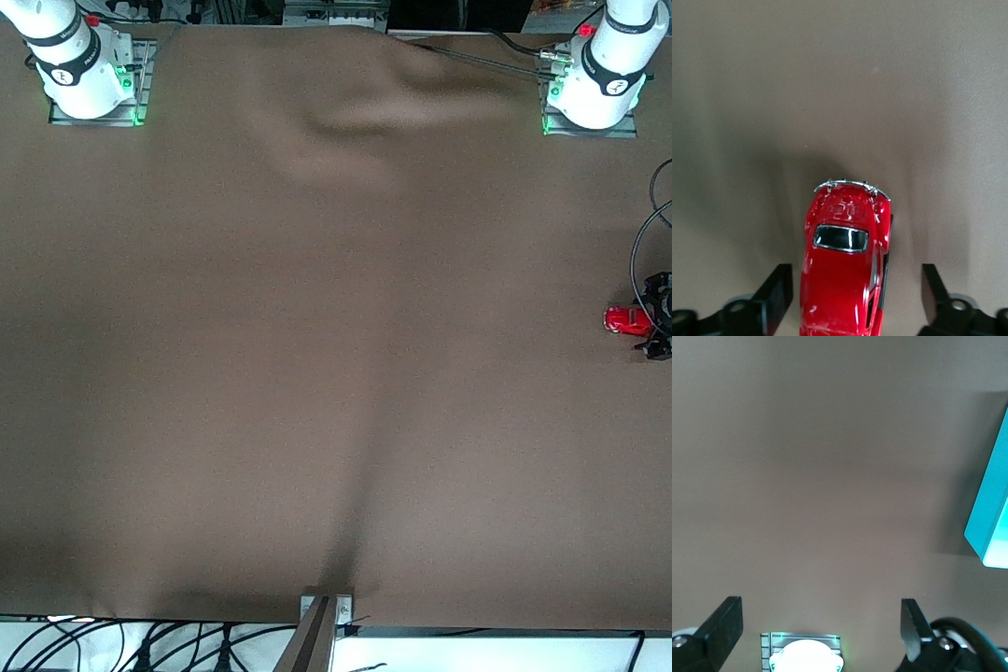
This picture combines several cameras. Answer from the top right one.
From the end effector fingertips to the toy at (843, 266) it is 4.7 cm.
